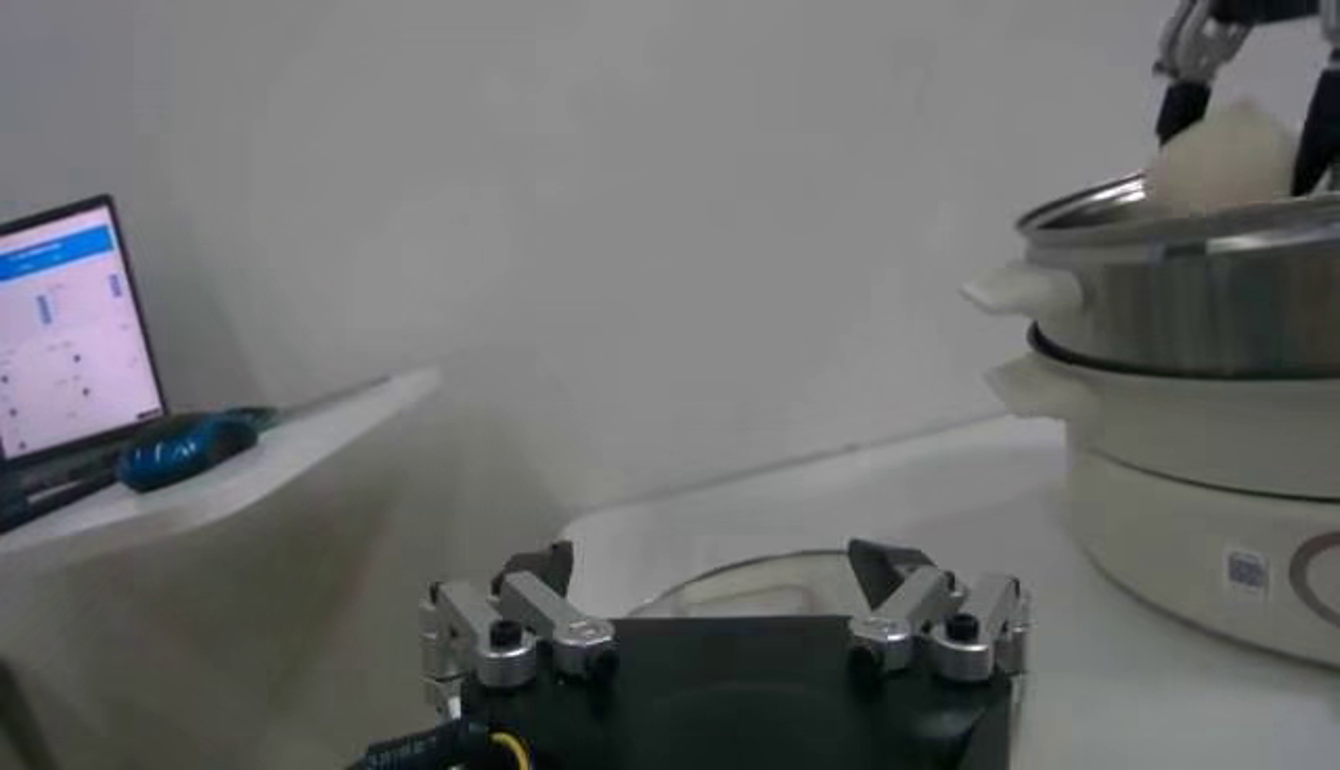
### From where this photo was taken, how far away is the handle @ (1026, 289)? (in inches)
Roughly 14.3 inches.

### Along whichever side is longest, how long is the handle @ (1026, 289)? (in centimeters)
It measures roughly 6.4 centimeters.

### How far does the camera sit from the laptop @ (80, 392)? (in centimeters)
70.4 centimeters.

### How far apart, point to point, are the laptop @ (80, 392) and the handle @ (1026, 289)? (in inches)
approx 34.4 inches

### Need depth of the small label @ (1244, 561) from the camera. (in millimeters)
313 millimeters or so.

